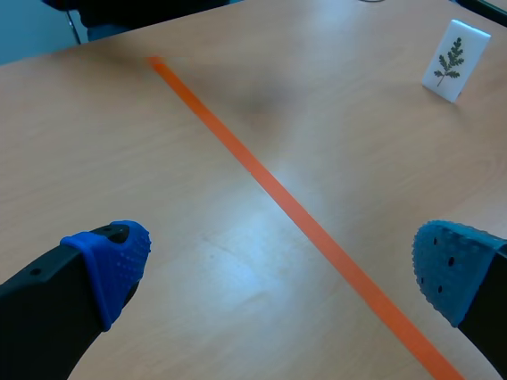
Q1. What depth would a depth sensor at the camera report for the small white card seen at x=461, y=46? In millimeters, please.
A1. Along the camera's viewing axis, the small white card seen at x=461, y=46 is 451mm out.

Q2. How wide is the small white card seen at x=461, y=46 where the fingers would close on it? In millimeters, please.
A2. Side to side, the width of the small white card seen at x=461, y=46 is about 55mm.

